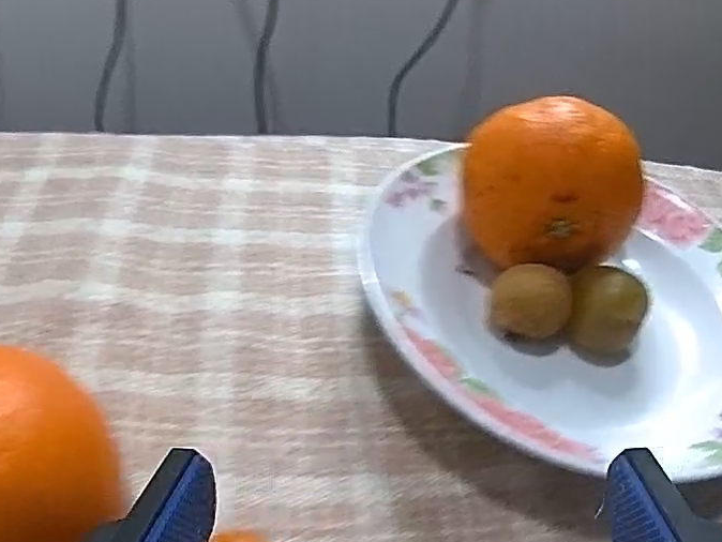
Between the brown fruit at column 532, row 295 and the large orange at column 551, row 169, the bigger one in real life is the large orange.
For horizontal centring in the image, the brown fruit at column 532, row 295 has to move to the left.
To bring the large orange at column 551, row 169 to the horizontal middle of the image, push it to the left.
